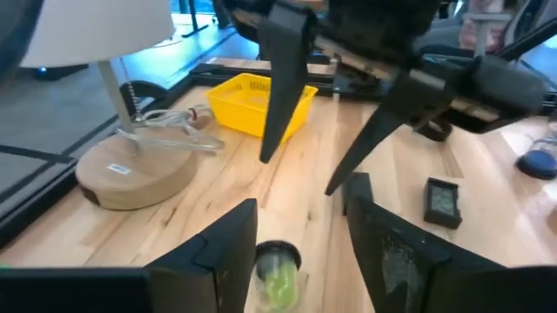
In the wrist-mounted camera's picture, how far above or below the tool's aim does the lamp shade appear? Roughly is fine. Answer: 3 inches up.
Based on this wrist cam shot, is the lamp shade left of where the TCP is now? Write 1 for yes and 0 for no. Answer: 1
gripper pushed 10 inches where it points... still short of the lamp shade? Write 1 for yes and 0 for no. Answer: 0
